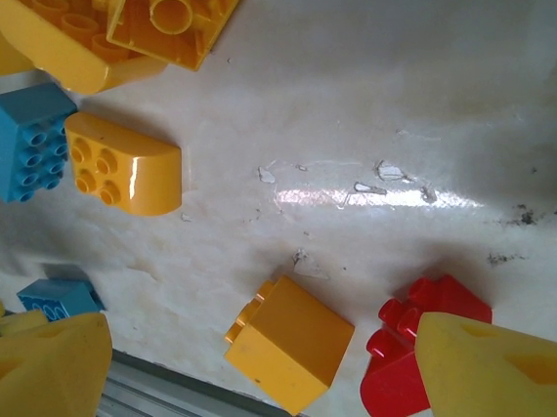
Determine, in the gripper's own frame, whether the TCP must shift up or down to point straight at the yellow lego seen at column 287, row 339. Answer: Down
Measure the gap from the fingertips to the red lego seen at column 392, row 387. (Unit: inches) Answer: 2.3 inches
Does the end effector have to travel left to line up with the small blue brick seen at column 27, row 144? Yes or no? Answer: Yes
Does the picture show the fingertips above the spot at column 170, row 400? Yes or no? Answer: Yes
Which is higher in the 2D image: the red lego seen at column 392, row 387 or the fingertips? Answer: The fingertips
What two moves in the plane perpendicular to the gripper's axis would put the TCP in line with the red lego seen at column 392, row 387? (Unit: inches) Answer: Right by 1.6 inches, then down by 1.6 inches
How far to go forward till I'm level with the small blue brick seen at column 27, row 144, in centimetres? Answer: 10.5 centimetres
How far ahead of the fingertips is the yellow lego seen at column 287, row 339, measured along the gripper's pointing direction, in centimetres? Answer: 3.9 centimetres
